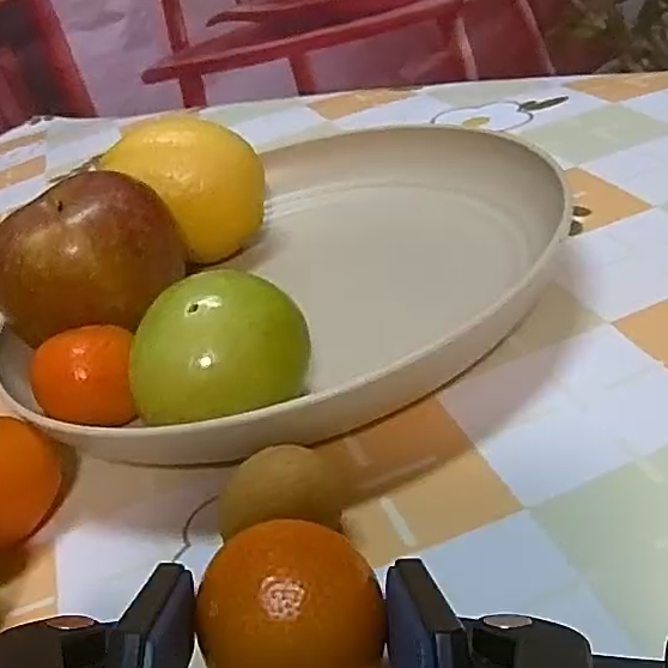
Suppose you list the objects from nearest to farthest relative to the camera. Is the lemon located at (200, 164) listed later than the orange located at (286, 596)?
=> yes
Which would a lidar pulse from the camera bounce back from later: the orange located at (286, 596) or the green fruit located at (220, 342)?
=> the green fruit
With two side-by-side cameras at this spot, which would have the bigger pixel offset between views: the lemon or the green fruit located at (220, 342)?
=> the green fruit
